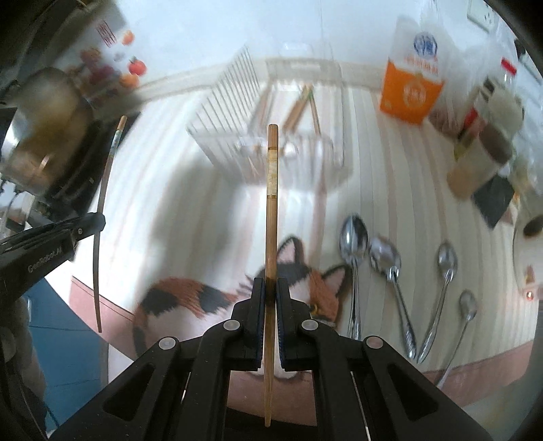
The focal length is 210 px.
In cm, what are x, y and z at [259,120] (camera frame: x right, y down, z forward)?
(-1.8, -17.6, 30.4)

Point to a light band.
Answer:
(271, 203)

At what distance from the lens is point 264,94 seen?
12.93 inches

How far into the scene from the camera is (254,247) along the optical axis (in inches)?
9.23

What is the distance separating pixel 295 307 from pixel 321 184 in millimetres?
165

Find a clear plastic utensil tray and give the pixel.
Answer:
[291,148]

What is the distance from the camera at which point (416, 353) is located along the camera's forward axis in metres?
0.162

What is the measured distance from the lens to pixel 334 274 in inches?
8.31

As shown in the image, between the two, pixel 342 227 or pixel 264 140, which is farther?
pixel 342 227

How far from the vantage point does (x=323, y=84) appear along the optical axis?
1.052 feet

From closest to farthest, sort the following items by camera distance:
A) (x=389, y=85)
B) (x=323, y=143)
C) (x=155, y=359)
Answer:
(x=155, y=359) → (x=323, y=143) → (x=389, y=85)

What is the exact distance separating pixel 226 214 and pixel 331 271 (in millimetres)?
140

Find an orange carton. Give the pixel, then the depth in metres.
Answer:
(410, 91), 0.222 metres

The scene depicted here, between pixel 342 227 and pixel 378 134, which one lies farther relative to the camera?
pixel 378 134

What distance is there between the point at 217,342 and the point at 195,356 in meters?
0.010

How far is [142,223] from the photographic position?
0.902 ft

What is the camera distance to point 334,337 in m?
0.068

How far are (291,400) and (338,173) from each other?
10.83 inches

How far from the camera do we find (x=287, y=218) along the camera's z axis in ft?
0.789

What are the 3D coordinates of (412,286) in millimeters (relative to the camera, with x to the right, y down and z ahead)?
(159, 63, 191)
